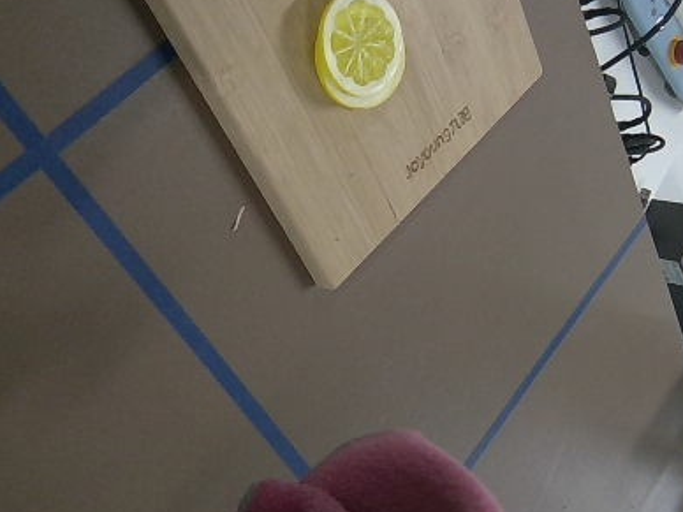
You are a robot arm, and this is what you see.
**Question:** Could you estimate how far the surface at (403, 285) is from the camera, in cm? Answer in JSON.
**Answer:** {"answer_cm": 54.9}

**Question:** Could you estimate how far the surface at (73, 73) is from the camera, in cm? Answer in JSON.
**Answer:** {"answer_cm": 37.8}

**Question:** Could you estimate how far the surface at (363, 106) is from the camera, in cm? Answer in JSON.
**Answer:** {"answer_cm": 45.3}

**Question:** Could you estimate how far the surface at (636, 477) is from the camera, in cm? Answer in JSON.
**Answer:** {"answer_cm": 83.1}

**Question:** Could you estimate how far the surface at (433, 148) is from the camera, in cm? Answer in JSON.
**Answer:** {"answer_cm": 52.2}

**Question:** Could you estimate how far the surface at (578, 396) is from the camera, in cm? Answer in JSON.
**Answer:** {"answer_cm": 72.6}

